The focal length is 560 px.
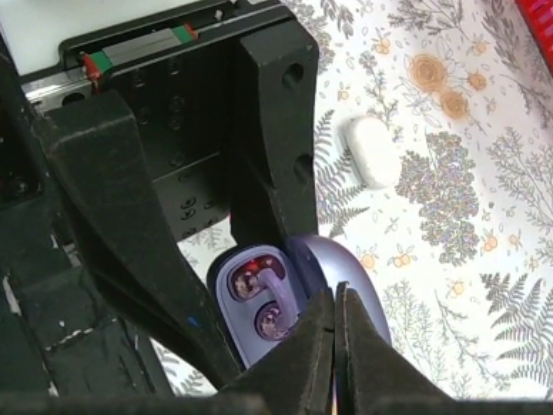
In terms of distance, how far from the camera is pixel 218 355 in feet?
0.593

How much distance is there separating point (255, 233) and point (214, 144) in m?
0.036

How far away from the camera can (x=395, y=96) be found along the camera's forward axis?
0.535m

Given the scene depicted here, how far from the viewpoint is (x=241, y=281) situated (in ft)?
0.580

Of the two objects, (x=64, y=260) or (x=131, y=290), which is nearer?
(x=131, y=290)

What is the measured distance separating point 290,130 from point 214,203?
0.060 meters

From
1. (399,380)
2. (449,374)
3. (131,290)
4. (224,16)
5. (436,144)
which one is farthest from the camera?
(436,144)

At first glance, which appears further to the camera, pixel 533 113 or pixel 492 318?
pixel 533 113

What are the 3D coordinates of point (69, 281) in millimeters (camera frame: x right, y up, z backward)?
(-162, -59, -458)

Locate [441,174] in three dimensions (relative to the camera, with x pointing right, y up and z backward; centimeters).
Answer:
(16.0, 3.2, -53.1)

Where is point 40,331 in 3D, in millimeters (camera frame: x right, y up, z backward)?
(-179, -95, -446)

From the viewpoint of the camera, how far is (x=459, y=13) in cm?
56.5

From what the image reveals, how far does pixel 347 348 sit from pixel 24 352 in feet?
1.332

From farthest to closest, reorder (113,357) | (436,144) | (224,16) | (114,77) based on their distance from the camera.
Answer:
(436,144), (113,357), (224,16), (114,77)

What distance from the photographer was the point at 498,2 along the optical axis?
0.577 meters

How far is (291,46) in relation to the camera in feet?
0.523

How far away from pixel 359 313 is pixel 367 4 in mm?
484

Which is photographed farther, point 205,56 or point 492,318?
point 492,318

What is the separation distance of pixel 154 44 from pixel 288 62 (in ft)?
0.118

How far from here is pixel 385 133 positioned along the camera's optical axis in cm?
50.3

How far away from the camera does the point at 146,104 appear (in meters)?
0.160

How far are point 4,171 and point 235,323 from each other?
0.345 metres

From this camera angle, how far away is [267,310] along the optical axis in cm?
17.9
